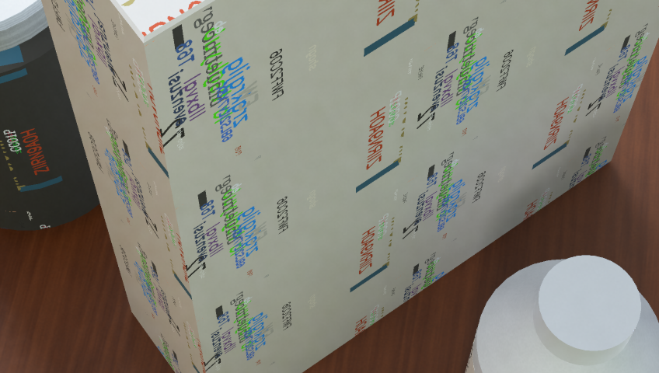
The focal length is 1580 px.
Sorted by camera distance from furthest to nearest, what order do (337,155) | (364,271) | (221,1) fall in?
1. (364,271)
2. (337,155)
3. (221,1)

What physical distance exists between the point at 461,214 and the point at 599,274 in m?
0.09

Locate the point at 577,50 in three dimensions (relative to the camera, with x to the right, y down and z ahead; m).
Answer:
(0.078, -0.042, 0.492)

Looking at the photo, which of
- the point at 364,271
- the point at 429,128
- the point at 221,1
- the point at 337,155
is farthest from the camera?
the point at 364,271

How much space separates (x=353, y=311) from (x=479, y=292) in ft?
0.20

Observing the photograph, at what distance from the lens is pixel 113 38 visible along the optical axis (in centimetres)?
34.5

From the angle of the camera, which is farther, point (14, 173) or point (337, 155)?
point (14, 173)

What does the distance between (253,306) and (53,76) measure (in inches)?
3.94

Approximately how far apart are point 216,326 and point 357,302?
8.5 centimetres

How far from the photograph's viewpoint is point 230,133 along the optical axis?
38.1 cm

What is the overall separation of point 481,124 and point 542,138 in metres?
0.06

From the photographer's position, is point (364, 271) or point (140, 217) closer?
point (140, 217)

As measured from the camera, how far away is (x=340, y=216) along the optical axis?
475 millimetres

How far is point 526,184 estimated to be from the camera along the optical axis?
571 millimetres

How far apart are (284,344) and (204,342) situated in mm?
57

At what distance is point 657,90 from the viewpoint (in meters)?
0.63

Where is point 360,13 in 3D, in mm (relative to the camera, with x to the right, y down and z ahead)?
(7, -41, 374)

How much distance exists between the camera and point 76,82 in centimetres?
41.5

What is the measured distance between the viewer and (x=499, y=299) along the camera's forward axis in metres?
0.50

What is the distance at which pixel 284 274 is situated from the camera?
48.4cm

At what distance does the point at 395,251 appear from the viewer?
535 mm

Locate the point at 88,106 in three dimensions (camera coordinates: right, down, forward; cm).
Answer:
(-6.4, -2.1, 41.9)

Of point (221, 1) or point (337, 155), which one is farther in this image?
point (337, 155)
